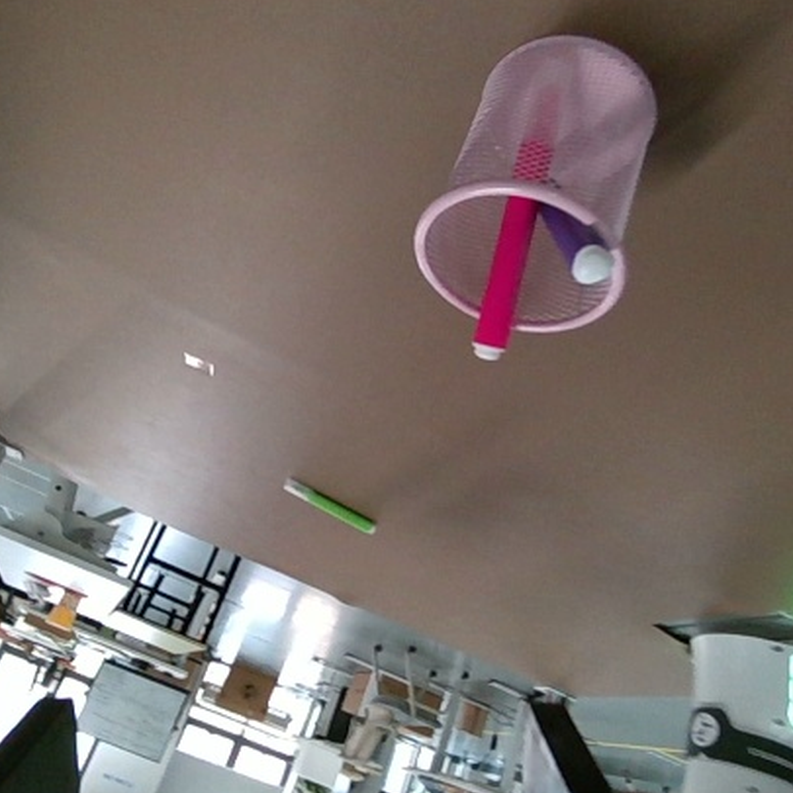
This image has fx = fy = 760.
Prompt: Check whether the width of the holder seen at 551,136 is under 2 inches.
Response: No

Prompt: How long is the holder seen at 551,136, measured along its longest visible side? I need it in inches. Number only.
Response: 5.5

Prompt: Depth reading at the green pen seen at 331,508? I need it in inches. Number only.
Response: 38.1

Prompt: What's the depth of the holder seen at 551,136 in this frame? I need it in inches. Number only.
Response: 12.5

